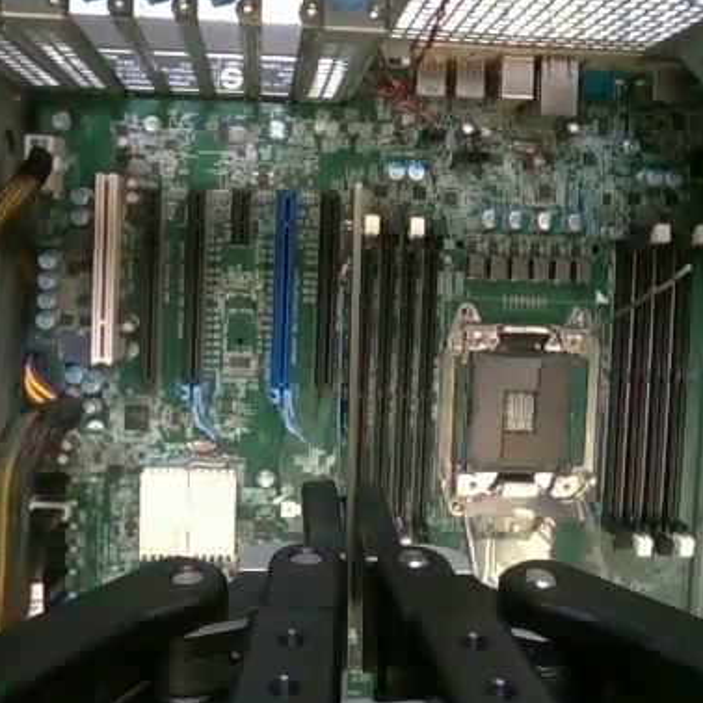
How long is the slot bank at pixel [397, 372] in actual size? Measure in centimeters. Answer in JSON.
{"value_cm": 13}
Ignore everything else; how wide is the slot bank at pixel [397, 372]? Measure in centimeters. Answer in JSON.
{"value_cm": 4}
The CPU socket at pixel [519, 415] — depth? Measure in centimeters. Answer in JSON.
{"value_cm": 35}
Give the 3D distance separating the slot bank at pixel [397, 372] and the CPU socket at pixel [519, 415]. Measure in centimeters. Answer in JSON.
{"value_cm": 6}
